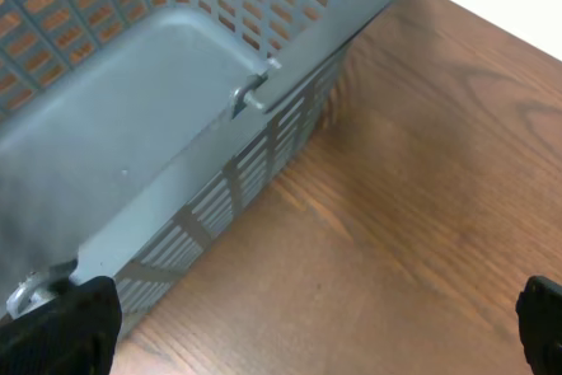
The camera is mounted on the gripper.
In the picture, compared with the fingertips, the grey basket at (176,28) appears higher.
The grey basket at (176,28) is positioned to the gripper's left.
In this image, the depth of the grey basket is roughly 46.9 cm.
